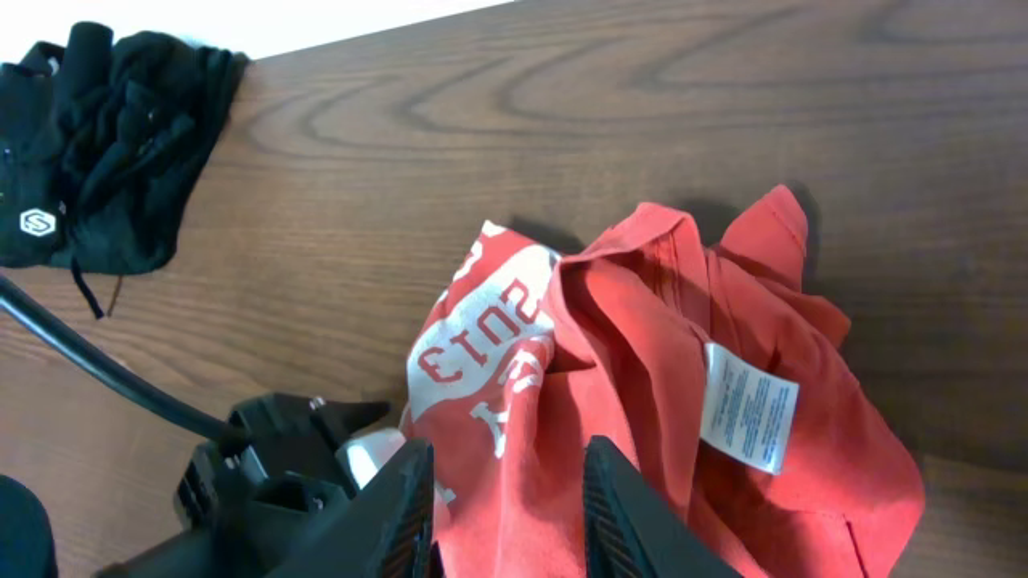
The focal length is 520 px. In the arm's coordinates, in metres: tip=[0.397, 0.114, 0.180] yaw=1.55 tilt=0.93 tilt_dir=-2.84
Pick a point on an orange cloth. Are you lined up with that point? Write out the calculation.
Orange cloth: pixel (651, 296)
Where the gripper would land if lowered straight down: (663, 512)
Offset right in the image ≈ 0.016 m (measured in the arm's xy plane; from this camera angle, the point appears left of the landing spot)
Offset up in the image ≈ 0.075 m
Image right, in the arm's axes = (cos(yaw), sin(yaw)) = (cos(1.55), sin(1.55)) = (0.021, 1.000)
Image up, in the arm's axes = (-sin(yaw), cos(yaw)) = (-1.000, 0.021)
Move = offset right × image right + offset up × image up = 0.016 × (0.021, 1.000) + 0.075 × (-1.000, 0.021) = (-0.075, 0.018) m
Target = tip + move = (0.397, 0.114) + (-0.075, 0.018) = (0.322, 0.132) m
Length of the move = √((-0.075)² + 0.018²) = 0.077 m
Lined up (within 0.02 m)? 0.077 ≥ 0.02, so no
